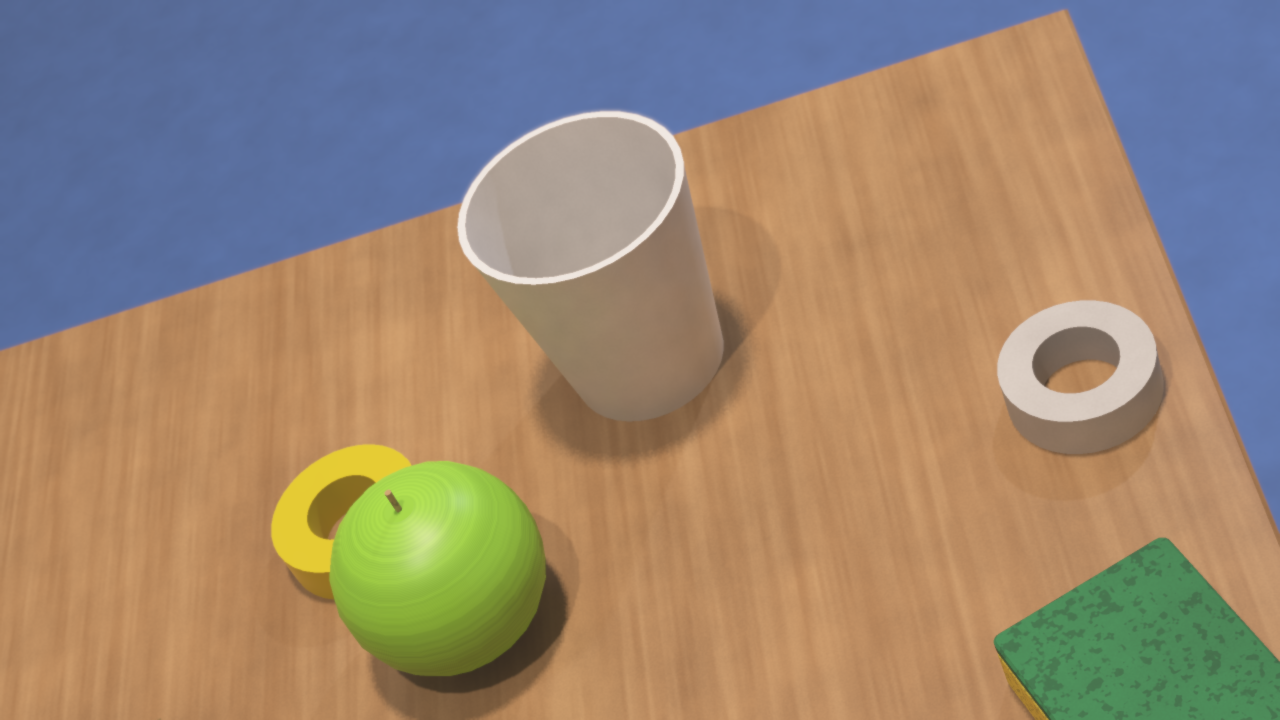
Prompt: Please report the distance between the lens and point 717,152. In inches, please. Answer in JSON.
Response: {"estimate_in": 36.4}

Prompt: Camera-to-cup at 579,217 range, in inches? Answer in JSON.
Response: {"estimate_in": 33.1}

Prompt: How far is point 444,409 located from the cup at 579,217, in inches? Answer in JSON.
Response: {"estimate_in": 4.0}

